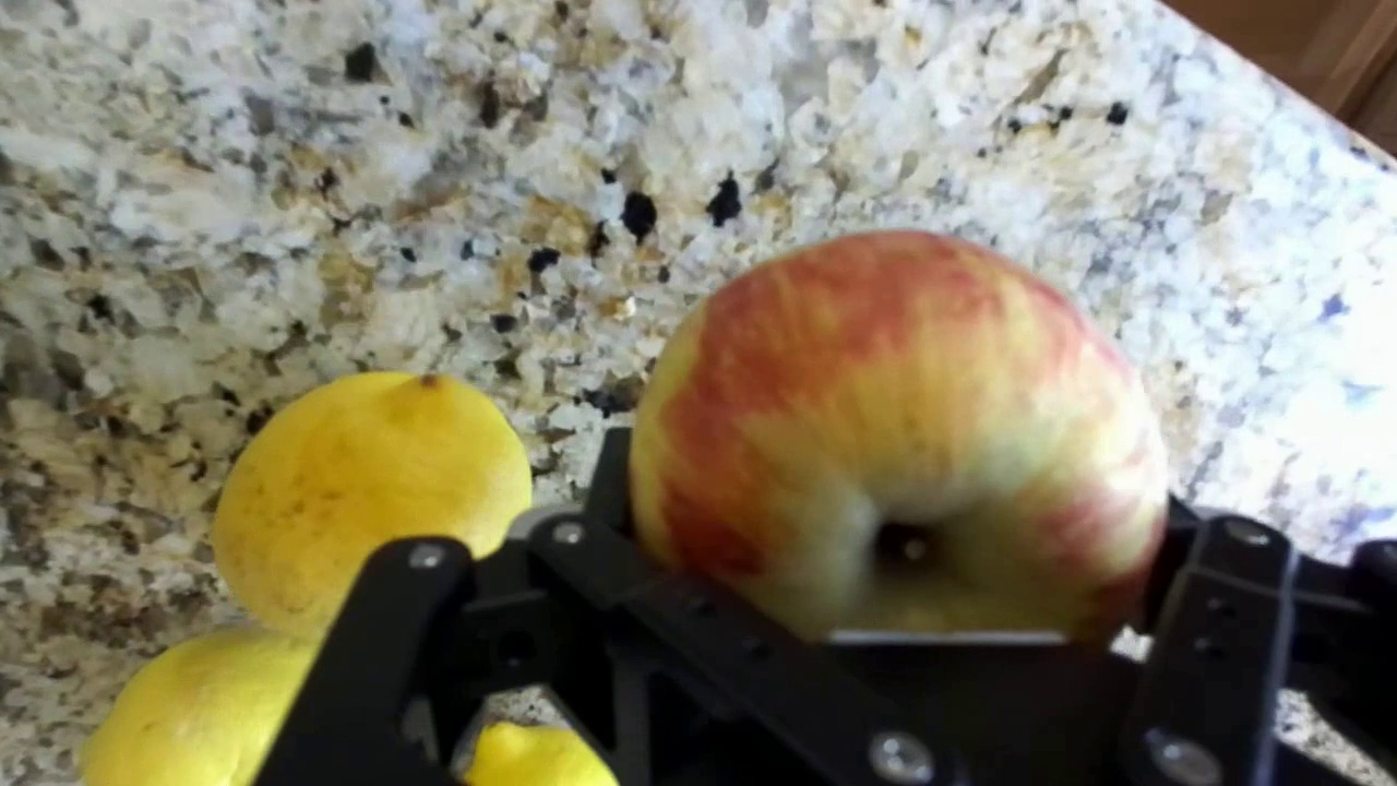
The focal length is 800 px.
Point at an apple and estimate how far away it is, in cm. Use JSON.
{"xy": [906, 361], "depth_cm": 9.9}
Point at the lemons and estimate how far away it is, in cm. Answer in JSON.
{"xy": [370, 491], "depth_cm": 15.9}
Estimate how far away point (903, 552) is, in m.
0.114
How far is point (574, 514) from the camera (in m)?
0.120
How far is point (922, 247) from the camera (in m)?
0.109
